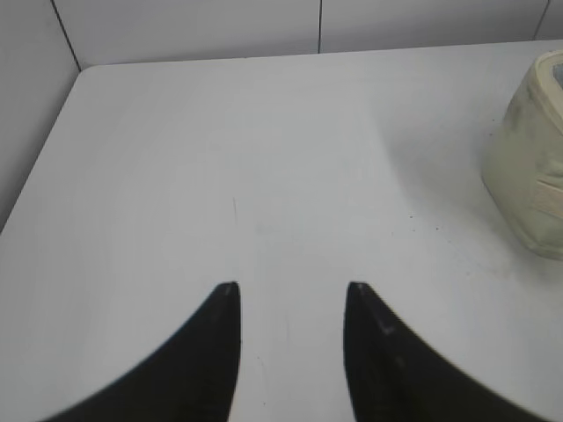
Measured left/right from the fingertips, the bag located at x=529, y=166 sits twenty-one centimetres right.
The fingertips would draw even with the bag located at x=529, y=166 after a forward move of twenty-seven centimetres.
